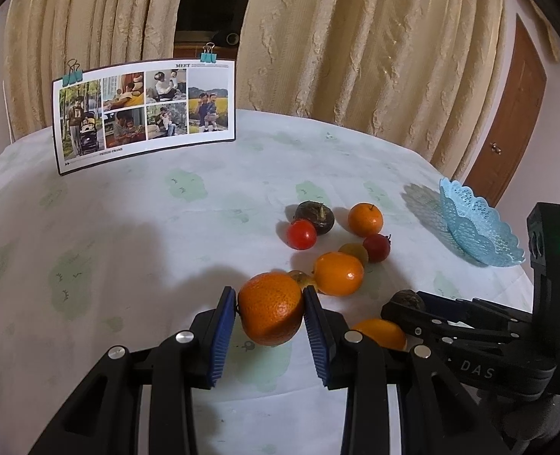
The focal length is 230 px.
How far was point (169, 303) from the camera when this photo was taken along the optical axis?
146 mm

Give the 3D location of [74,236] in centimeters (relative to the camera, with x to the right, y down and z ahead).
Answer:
(-19.5, 0.7, 15.9)

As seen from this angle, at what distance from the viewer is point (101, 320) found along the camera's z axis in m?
0.118

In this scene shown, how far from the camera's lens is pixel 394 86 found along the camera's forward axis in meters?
0.606

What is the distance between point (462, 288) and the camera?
0.223 meters

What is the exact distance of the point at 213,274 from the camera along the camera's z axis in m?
0.174

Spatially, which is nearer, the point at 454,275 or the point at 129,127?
the point at 454,275

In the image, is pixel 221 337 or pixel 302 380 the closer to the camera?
pixel 221 337

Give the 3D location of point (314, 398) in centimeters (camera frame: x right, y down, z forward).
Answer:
(2.3, 10.8, 11.8)

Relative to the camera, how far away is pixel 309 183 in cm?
31.2

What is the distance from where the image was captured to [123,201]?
8.26 inches

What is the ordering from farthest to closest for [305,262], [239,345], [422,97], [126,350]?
[422,97] > [305,262] > [239,345] > [126,350]

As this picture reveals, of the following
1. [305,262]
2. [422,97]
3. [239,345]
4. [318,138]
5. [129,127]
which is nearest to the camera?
[239,345]

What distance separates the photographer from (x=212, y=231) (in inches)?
8.19

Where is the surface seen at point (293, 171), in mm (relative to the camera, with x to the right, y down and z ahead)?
(20, -80, 330)

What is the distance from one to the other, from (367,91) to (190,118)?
64.6 cm

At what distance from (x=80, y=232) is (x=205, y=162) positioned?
0.613ft

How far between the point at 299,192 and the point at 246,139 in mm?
165

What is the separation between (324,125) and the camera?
1.608ft

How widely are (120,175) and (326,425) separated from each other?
33.1cm

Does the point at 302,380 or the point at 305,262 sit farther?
the point at 305,262

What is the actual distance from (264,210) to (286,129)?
10.94 inches

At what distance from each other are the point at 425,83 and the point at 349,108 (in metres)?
0.353
